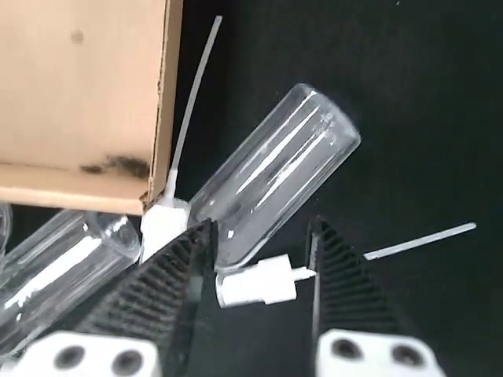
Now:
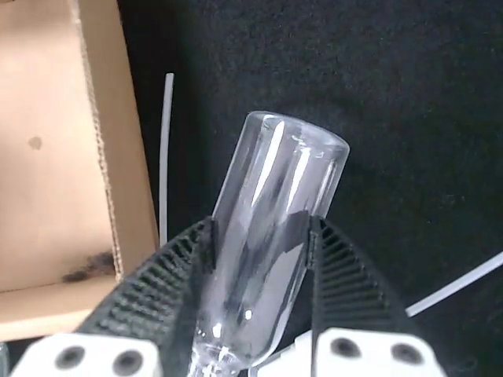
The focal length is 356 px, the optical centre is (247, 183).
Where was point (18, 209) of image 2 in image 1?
[47, 94]
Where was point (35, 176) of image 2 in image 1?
[70, 69]
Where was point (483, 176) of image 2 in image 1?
[437, 177]
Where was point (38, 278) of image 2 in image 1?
[54, 161]
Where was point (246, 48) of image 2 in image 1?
[290, 13]
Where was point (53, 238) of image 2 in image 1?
[75, 129]
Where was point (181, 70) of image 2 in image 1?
[229, 13]
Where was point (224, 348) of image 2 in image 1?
hidden
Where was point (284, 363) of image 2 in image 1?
[249, 275]
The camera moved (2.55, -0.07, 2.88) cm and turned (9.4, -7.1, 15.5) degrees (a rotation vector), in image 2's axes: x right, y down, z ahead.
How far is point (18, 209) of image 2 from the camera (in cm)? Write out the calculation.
In image 1: (47, 94)
Lens distortion: small
With the camera's turn undone = (47, 94) rotated by (-9.4, 7.1, -15.5) degrees = (96, 203)
Shift in x = 96 - 18 = 78 px
Pixels from centre = 96 - 247 = -151 px
Depth = (focal length * move right - pixels from centre * move ahead) / shift = (356 * 2.55 - (-151) * 2.88) / 78 = (907.8 - (-434.88)) / 78 = 1342.68 / 78 = 17.2 cm
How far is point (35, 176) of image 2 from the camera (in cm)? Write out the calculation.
In image 1: (70, 69)
Lens distortion: small
With the camera's turn undone = (70, 69) rotated by (-9.4, 7.1, -15.5) degrees = (111, 175)
Shift in x = 111 - 35 = 76 px
Pixels from centre = 111 - 247 = -136 px
Depth = (focal length * move right - pixels from centre * move ahead) / shift = (356 * 2.55 - (-136) * 2.88) / 76 = (907.8 - (-391.68)) / 76 = 1299.48 / 76 = 17.1 cm
